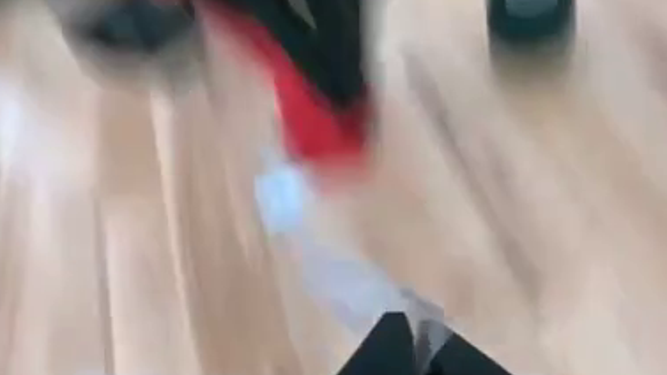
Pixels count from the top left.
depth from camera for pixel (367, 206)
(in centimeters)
That's 33.4 centimeters.
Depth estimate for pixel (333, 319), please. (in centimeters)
The depth is 29.8 centimeters.
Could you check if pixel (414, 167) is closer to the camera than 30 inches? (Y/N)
Y
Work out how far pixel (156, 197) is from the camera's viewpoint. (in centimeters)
That's 38.9 centimeters.
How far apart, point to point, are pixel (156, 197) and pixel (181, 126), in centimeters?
Estimated: 6.1 centimeters.
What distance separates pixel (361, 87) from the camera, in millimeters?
Roughly 206 millimeters from the viewpoint.
